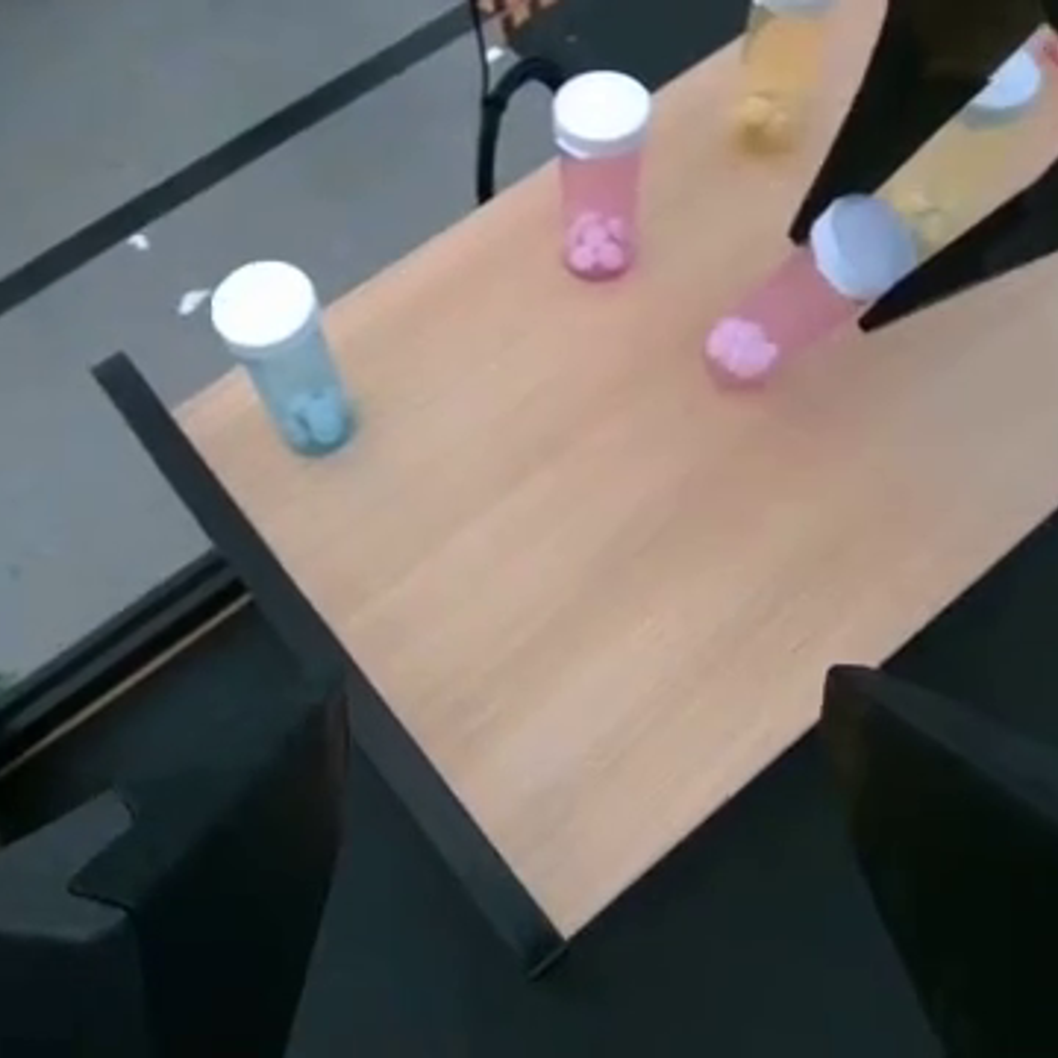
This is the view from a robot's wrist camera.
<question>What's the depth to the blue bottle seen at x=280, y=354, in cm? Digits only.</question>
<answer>24.3</answer>
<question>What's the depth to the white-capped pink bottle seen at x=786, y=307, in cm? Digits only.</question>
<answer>24.9</answer>
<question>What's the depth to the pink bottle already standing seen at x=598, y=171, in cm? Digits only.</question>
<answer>26.5</answer>
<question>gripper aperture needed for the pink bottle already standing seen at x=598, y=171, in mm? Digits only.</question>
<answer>22</answer>
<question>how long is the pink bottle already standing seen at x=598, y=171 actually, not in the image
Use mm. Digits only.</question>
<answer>62</answer>
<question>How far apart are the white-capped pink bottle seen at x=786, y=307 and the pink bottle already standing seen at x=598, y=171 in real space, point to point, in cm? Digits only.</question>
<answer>6.5</answer>
